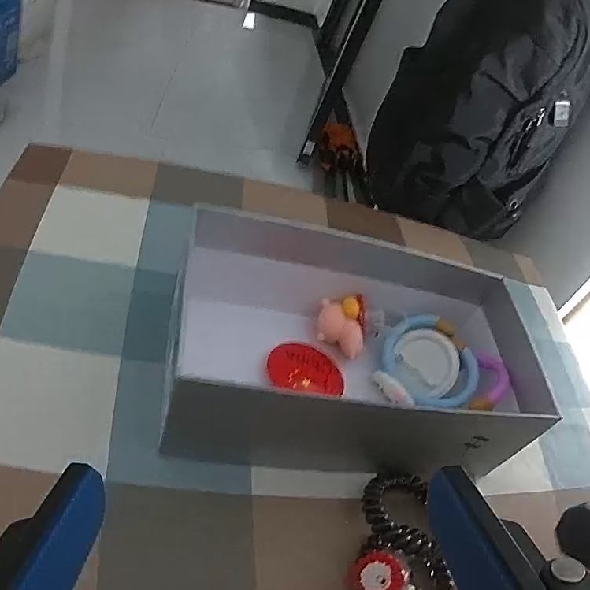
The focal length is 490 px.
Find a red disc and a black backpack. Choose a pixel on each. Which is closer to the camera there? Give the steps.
Red disc: pixel (296, 367), depth ≈ 24.7 cm
Black backpack: pixel (480, 107), depth ≈ 44.7 cm
Compare the depths: 24.7 < 44.7
Closer: red disc
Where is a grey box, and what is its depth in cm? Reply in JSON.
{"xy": [253, 285], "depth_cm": 25.7}
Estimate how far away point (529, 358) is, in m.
0.228
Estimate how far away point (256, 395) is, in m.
0.166
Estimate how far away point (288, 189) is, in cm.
35.6
